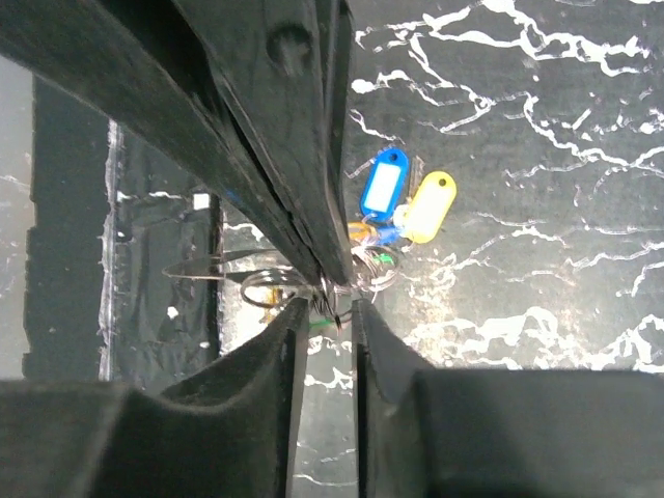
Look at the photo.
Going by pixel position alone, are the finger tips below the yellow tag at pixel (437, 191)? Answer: Yes.
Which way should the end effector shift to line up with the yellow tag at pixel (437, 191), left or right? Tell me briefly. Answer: right
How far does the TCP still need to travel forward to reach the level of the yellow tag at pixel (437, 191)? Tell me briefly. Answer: It's 0.136 m.
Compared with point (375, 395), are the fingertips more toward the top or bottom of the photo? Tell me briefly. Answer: The fingertips are closer to the top edge than point (375, 395).
